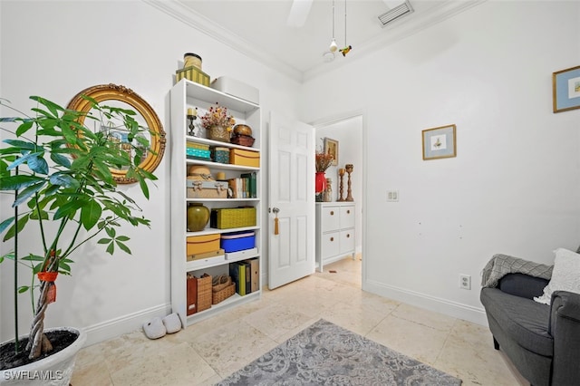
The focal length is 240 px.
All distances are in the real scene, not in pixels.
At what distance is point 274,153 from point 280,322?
69.1 inches

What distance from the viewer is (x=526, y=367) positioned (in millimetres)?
1221

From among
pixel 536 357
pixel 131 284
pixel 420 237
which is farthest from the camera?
pixel 420 237

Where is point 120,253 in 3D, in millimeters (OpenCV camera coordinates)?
(-1367, 485, 1934)

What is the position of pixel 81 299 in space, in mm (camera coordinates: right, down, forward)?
(-1528, 779, 1758)

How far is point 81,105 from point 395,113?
2.78 metres

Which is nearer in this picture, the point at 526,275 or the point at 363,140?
the point at 526,275

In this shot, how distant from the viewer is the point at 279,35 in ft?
8.63

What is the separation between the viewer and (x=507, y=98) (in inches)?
76.5

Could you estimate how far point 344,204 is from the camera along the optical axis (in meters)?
3.97

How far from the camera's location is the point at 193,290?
2080 millimetres

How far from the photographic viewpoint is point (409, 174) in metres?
2.46

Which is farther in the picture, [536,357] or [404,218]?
[404,218]

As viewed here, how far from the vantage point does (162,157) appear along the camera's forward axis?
84.0 inches

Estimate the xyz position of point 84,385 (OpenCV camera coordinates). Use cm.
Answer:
(-119, 111, 139)

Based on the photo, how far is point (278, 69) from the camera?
316 cm

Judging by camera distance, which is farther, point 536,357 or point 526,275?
point 526,275

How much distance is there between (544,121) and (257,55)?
2.77 meters

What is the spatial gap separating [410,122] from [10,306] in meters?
3.47

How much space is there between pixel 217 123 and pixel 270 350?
197cm

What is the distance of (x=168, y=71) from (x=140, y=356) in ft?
7.58

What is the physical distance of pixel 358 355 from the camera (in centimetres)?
164

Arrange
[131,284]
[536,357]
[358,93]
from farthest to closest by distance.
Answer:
[358,93] > [131,284] > [536,357]
